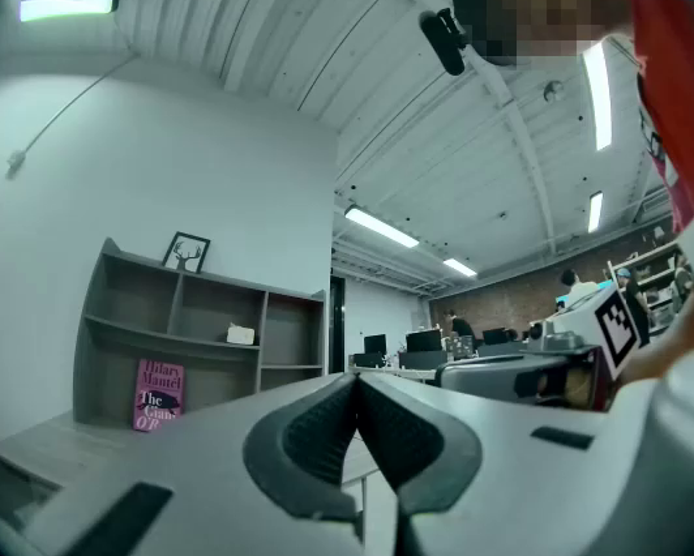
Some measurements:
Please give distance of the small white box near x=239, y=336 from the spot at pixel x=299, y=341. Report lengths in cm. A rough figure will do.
around 31 centimetres

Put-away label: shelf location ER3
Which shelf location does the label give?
ER3

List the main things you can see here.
Gripper fingers, shelf unit, book, framed picture, small white object, screens, desks, ceiling lights, people

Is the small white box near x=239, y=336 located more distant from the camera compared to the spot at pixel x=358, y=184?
no

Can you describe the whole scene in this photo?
The view looks past two dark gripper fingers into a large room with a white corrugated ceiling and long lights. A grey shelf unit stands against a pale wall on the left, and desks with screens and a few people are in the background on the right. Part of a person in red is close to the camera at the right edge.

